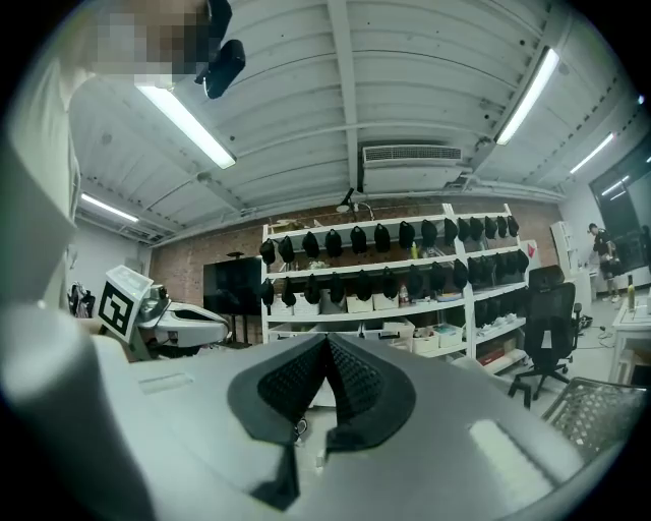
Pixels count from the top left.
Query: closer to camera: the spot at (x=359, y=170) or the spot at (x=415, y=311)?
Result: Pretty sure it's the spot at (x=415, y=311).
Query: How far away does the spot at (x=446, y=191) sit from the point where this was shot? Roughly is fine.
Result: It's 1.8 metres away.
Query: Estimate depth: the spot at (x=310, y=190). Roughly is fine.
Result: Looks like 2.4 metres.
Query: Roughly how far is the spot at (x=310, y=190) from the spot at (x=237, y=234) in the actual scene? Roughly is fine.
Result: My estimate is 1.5 metres.
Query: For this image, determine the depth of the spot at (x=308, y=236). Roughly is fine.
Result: Roughly 1.4 metres.
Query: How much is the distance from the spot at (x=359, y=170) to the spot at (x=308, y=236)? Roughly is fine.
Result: That's roughly 1.3 metres.
